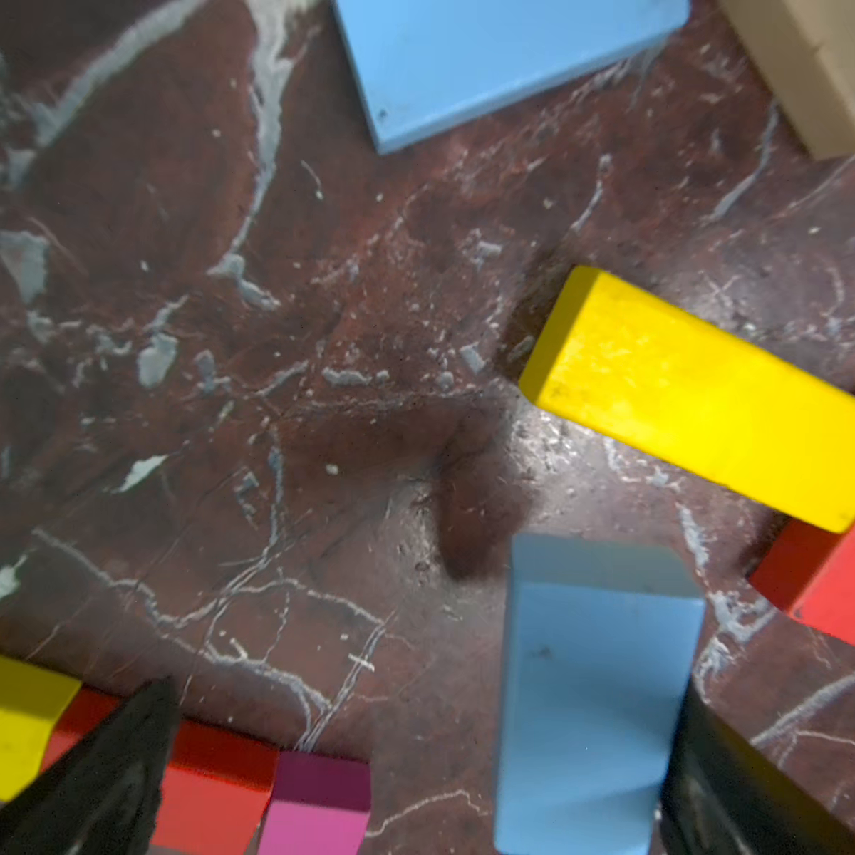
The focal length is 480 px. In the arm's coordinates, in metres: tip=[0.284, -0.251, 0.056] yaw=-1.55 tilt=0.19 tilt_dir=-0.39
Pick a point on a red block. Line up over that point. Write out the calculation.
Red block: pixel (833, 580)
Going straight down, the gripper lands at: (397, 573)
Offset right in the picture ≈ 0.115 m
Offset up in the picture ≈ 0.002 m
Picture right, in the arm's axes = (cos(yaw), sin(yaw)) = (cos(-1.55), sin(-1.55)) = (0.021, -1.000)
Picture up, in the arm's axes = (-sin(yaw), cos(yaw)) = (1.000, 0.021)
Move = offset right · picture right + offset up · picture up = 0.115 · (0.021, -1.000) + 0.002 · (1.000, 0.021) = (0.004, -0.115) m
Goal = tip + move = (0.284, -0.251) + (0.004, -0.115) = (0.288, -0.366) m
Length of the move = √(0.004² + (-0.115)²) = 0.115 m
Lined up already (within 0.02 m)? 0.115 ≥ 0.02, so no
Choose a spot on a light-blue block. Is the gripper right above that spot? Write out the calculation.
Light-blue block: pixel (605, 603)
Going straight down, the gripper lands at: (397, 573)
Offset right in the picture ≈ 0.030 m
Offset up in the picture ≈ 0.028 m, after correcting for the viewing angle (in raw pixels, the point is below the landing spot)
Picture right, in the arm's axes = (cos(yaw), sin(yaw)) = (cos(-1.55), sin(-1.55)) = (0.021, -1.000)
Picture up, in the arm's axes = (-sin(yaw), cos(yaw)) = (1.000, 0.021)
Move = offset right · picture right + offset up · picture up = 0.030 · (0.021, -1.000) + 0.028 · (1.000, 0.021) = (0.029, -0.029) m
Goal = tip + move = (0.284, -0.251) + (0.029, -0.029) = (0.313, -0.280) m
Length of the move = √(0.029² + (-0.029)²) = 0.041 m
Lined up (within 0.02 m)? 0.041 ≥ 0.02, so no
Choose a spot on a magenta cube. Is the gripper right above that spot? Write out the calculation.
Magenta cube: pixel (320, 796)
Going straight down, the gripper lands at: (397, 573)
Offset right in the picture ≈ -0.024 m
Offset up in the picture ≈ -0.062 m
Picture right, in the arm's axes = (cos(yaw), sin(yaw)) = (cos(-1.55), sin(-1.55)) = (0.021, -1.000)
Picture up, in the arm's axes = (-sin(yaw), cos(yaw)) = (1.000, 0.021)
Move = offset right · picture right + offset up · picture up = -0.024 · (0.021, -1.000) + (-0.062) · (1.000, 0.021) = (-0.063, 0.023) m
Goal = tip + move = (0.284, -0.251) + (-0.063, 0.023) = (0.221, -0.228) m
Length of the move = √((-0.063)² + 0.023²) = 0.067 m
Lined up (within 0.02 m)? 0.067 ≥ 0.02, so no
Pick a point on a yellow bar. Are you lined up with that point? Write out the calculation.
Yellow bar: pixel (633, 369)
Going straight down, the gripper lands at: (397, 573)
Offset right in the picture ≈ 0.052 m
Offset up in the picture ≈ 0.056 m
Picture right, in the arm's axes = (cos(yaw), sin(yaw)) = (cos(-1.55), sin(-1.55)) = (0.021, -1.000)
Picture up, in the arm's axes = (-sin(yaw), cos(yaw)) = (1.000, 0.021)
Move = offset right · picture right + offset up · picture up = 0.052 · (0.021, -1.000) + 0.056 · (1.000, 0.021) = (0.057, -0.051) m
Goal = tip + move = (0.284, -0.251) + (0.057, -0.051) = (0.341, -0.302) m
Length of the move = √(0.057² + (-0.051)²) = 0.076 m
Lined up (within 0.02 m)? 0.076 ≥ 0.02, so no
